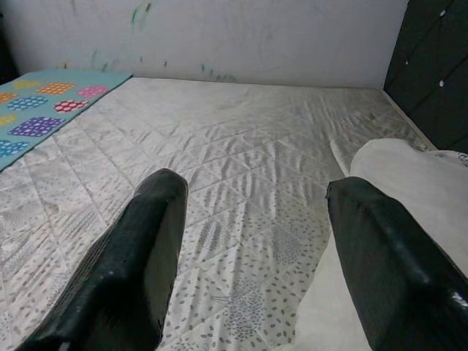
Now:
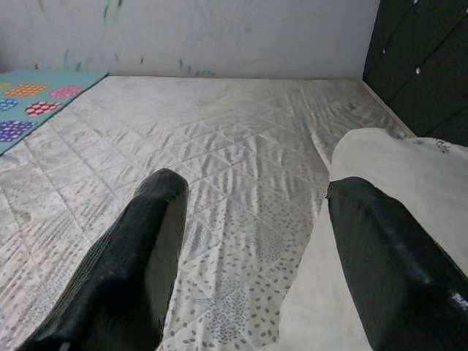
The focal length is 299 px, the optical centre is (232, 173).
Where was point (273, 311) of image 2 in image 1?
[288, 312]
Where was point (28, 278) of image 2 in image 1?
[56, 266]
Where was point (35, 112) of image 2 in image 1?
[63, 109]
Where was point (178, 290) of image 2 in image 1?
[197, 287]
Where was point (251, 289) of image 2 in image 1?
[267, 290]
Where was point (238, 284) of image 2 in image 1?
[254, 284]
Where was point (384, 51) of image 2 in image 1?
[407, 62]
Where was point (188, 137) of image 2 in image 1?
[208, 140]
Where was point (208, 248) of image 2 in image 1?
[227, 248]
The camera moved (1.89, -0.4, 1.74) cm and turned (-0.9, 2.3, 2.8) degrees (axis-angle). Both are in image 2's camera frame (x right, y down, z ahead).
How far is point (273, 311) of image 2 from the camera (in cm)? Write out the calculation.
Same point in image 1: (288, 312)
Lens distortion: small
Corrected for the turn = (288, 312) rotated by (0.9, -2.3, -2.8) degrees = (282, 303)
Shift in x = 282 − 273 = 9 px, too small to triangulate
Estimated depth ≈ 48.4 cm
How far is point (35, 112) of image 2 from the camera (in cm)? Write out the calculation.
Same point in image 1: (63, 109)
Lens distortion: small
Corrected for the turn = (63, 109) rotated by (0.9, -2.3, -2.8) degrees = (43, 111)
Shift in x = 43 − 35 = 8 px, too small to triangulate
Estimated depth ≈ 110.0 cm
